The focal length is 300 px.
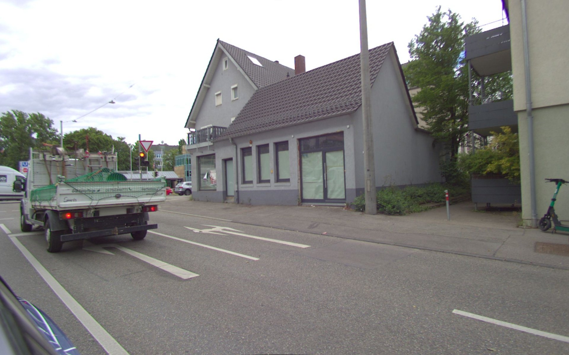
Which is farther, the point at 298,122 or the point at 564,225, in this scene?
the point at 298,122

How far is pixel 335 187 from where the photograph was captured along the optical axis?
39.3 feet

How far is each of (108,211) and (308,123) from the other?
8043 mm

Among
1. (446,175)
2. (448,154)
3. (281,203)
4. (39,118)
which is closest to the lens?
(281,203)

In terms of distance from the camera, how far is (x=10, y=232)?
9500 mm

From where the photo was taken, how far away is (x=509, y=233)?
721cm

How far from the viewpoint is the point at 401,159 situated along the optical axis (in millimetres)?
14427

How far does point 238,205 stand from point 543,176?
40.3 ft

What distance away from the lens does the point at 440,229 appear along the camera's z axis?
7933 mm

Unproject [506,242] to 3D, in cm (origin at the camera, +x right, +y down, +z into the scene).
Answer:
(490, 139, 640)

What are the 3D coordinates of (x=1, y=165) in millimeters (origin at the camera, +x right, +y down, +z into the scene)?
(-65684, -2568, 69778)

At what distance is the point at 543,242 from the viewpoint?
6.65 meters

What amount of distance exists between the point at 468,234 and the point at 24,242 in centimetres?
1148

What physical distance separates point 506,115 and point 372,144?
233 inches

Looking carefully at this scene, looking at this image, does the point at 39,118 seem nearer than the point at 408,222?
No

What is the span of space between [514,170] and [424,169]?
6155mm

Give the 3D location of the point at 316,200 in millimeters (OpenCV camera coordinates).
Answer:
(1536, 1014, 12643)

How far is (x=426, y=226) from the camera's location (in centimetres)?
841

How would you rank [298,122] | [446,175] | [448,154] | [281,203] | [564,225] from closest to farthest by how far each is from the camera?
1. [564,225]
2. [298,122]
3. [281,203]
4. [446,175]
5. [448,154]

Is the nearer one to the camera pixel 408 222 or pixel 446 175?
pixel 408 222

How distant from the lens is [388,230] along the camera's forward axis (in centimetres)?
795

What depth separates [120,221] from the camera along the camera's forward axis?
6.80 metres

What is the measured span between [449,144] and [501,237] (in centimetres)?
1619
